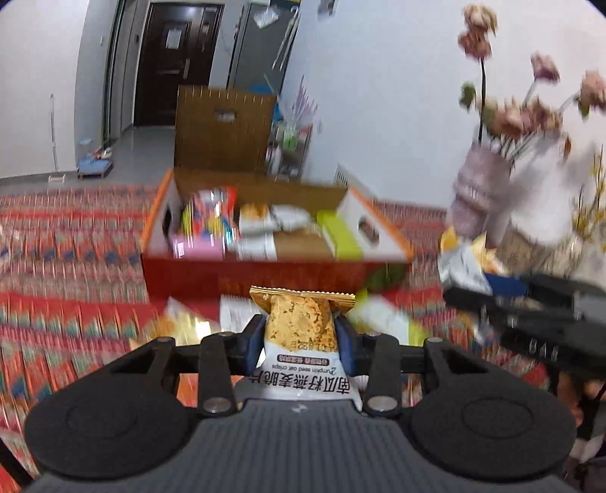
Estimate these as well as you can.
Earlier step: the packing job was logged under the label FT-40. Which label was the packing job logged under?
The packing job was logged under the label FT-40.

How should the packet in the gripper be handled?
Hold it gently but securely so the contents aren't crushed and the packet doesn't tear.

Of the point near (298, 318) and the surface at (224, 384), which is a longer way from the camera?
The point near (298, 318).

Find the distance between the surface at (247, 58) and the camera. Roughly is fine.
Roughly 2270 mm.

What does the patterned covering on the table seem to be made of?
Woven fabric

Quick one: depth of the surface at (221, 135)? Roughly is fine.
Roughly 997 mm.

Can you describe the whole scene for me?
A black gripper is holding a clear and white snack packet over a table with a red patterned cloth. Behind it is an open box with several packaged items inside, and more packets lie on the cloth. A vase of dried-looking pink flowers stands on the right, another black robotic device reaches in from that side, and there is a dark door in the background.

